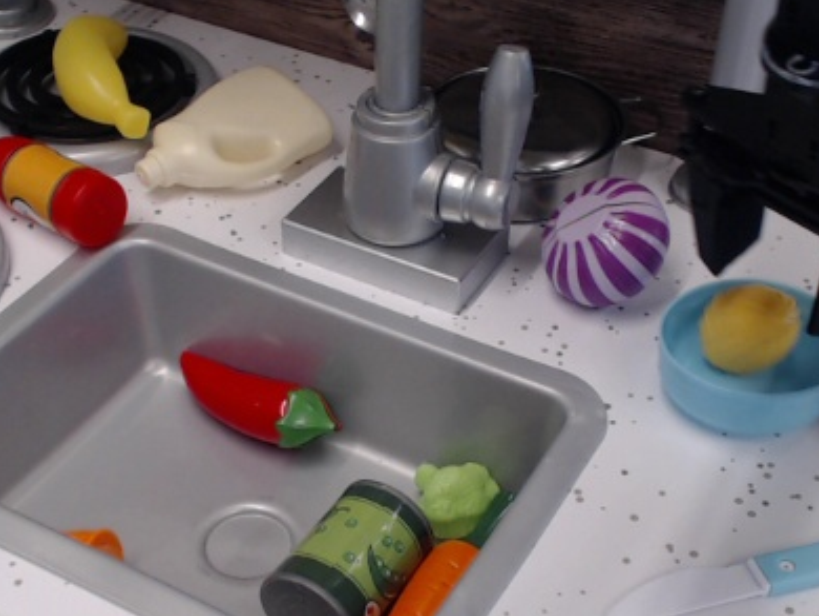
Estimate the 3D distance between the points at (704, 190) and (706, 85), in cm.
3.6
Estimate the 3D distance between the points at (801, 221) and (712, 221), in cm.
3.3
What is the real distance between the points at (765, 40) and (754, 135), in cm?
4.6
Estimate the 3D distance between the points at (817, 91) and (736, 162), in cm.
7.1
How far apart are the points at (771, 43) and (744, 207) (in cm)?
9.0
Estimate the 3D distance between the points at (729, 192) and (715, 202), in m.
0.007
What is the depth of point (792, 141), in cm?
41.1
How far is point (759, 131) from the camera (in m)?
0.432
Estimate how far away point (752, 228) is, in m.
0.488
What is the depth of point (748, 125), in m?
0.434
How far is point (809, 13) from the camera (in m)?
0.372
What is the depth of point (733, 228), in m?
0.476
